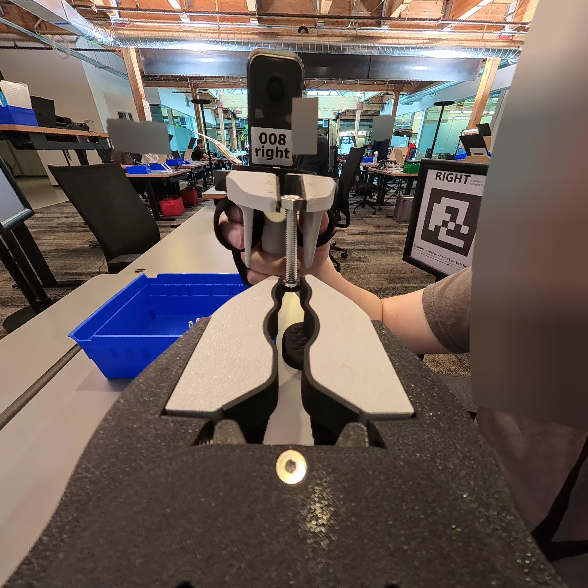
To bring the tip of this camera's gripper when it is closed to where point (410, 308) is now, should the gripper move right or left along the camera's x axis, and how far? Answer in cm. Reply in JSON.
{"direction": "right", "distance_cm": 17.9}

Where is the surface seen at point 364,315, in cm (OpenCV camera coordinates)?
(2.8, 0.9, 9.8)

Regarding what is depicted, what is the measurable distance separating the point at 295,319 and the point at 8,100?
2375mm

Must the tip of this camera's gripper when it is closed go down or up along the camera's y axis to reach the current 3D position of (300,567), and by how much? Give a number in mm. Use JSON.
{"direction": "down", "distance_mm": 50}

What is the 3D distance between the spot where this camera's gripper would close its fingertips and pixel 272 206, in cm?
4.5

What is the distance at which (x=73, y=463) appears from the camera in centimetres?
30.3

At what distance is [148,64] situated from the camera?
192.03 inches

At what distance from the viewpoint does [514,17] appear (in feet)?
13.47

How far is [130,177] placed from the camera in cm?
377.5

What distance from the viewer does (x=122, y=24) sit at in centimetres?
422.9

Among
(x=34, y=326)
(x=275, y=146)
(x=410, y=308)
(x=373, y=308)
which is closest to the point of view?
(x=275, y=146)

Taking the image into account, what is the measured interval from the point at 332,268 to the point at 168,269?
2.428 ft

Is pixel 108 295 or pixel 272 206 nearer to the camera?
pixel 272 206

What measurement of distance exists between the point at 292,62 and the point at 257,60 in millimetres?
27

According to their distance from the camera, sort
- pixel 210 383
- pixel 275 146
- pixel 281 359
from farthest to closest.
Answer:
pixel 281 359
pixel 275 146
pixel 210 383

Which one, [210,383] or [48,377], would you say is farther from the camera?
[48,377]

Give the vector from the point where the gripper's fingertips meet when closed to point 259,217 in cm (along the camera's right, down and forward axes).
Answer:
(-2.4, -4.6, 3.0)

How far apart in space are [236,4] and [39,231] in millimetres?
4773

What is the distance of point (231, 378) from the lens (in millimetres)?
72

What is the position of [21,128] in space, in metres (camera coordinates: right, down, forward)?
(-1.704, -1.036, 1.542)

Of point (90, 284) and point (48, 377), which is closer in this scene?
point (48, 377)

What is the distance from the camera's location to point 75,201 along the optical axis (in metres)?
1.08

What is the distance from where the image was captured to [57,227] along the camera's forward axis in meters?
3.71

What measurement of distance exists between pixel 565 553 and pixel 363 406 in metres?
0.34

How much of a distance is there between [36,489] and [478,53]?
7.08 metres

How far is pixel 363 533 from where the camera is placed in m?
0.04

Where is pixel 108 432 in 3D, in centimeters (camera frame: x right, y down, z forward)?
(-4.4, 3.3, 5.8)
